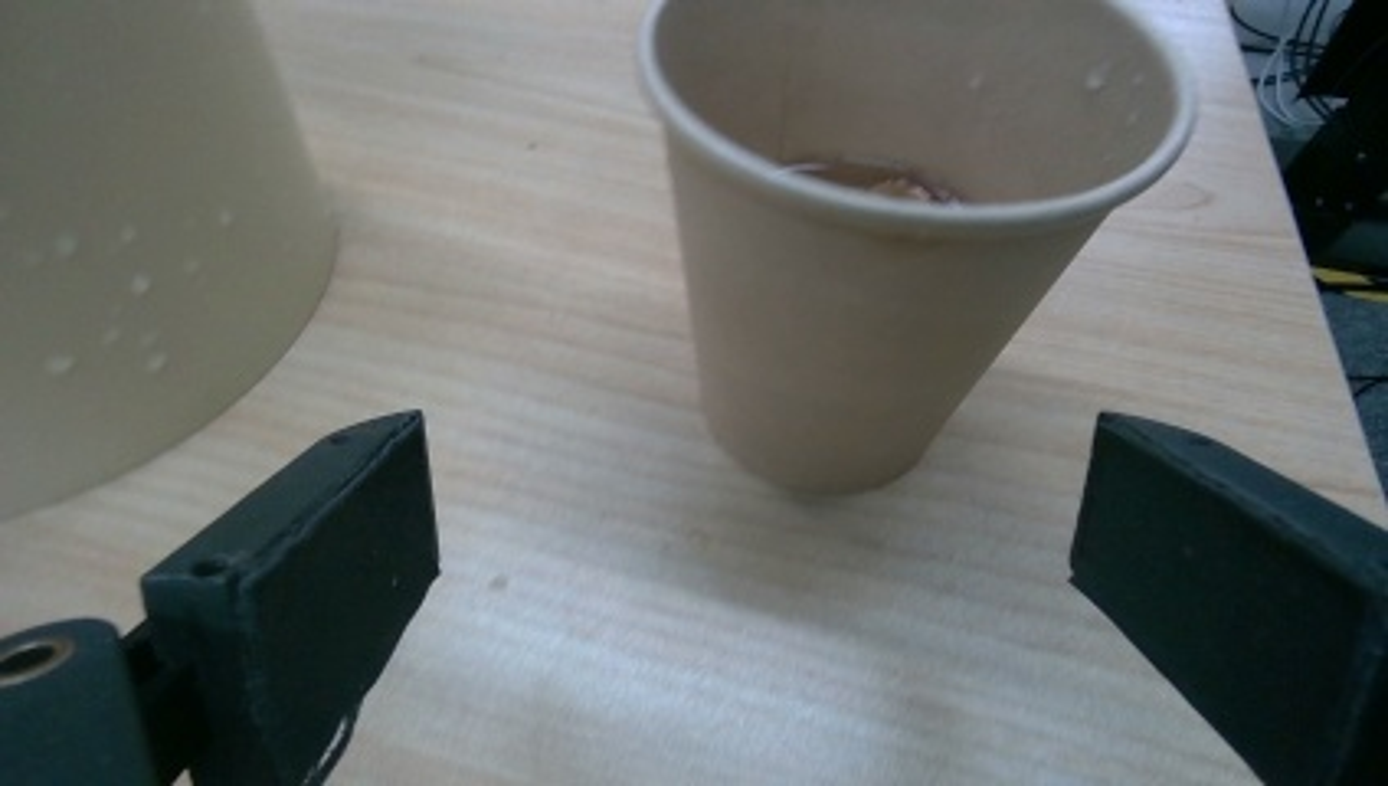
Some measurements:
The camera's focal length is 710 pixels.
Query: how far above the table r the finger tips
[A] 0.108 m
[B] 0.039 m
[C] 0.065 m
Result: [B] 0.039 m
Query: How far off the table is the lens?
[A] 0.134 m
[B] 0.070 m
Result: [A] 0.134 m
